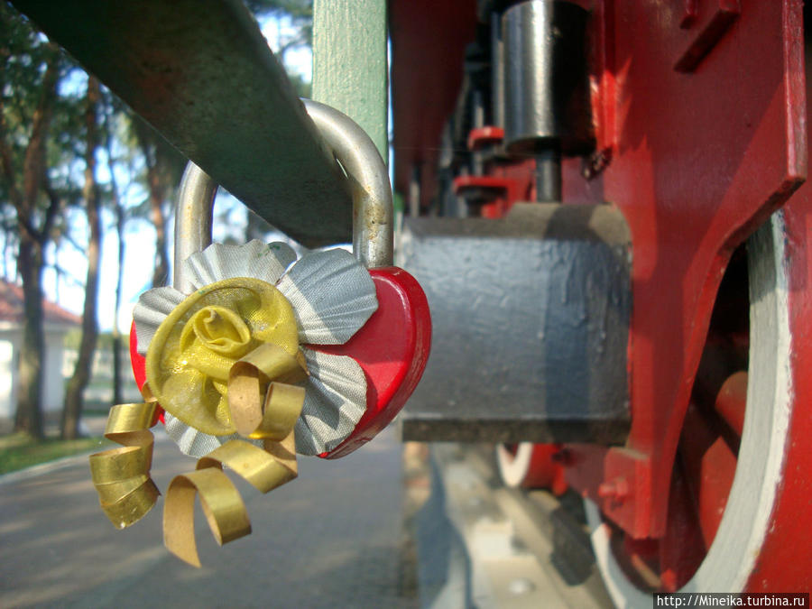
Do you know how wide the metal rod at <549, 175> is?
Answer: approx. 3.3 cm
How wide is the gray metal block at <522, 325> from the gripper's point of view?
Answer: approx. 26.2 cm
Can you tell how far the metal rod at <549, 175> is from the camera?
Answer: approx. 124.3 cm
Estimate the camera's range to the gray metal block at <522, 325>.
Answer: approx. 102.5 cm
